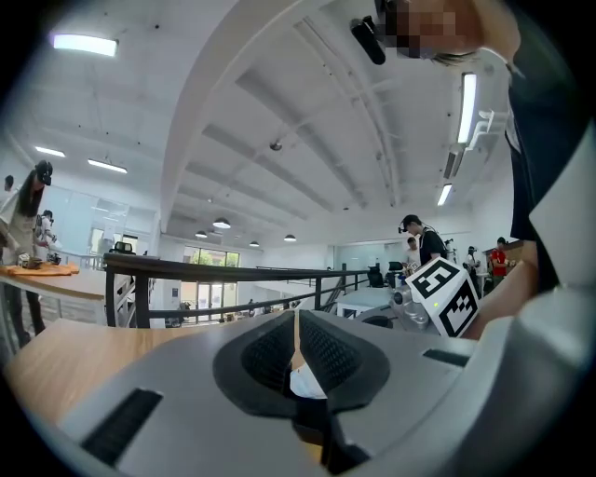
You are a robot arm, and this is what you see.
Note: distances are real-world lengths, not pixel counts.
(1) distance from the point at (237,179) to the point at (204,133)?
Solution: Approximately 2.05 m
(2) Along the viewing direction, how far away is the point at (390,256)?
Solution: Approximately 5.13 m
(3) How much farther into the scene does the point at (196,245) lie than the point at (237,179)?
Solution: Approximately 2.12 m
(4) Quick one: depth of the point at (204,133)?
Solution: Approximately 2.37 m
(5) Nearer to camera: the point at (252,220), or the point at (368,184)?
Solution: The point at (368,184)
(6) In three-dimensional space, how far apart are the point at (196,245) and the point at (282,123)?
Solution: Approximately 7.13 m
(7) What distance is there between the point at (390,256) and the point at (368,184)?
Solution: Approximately 3.05 m
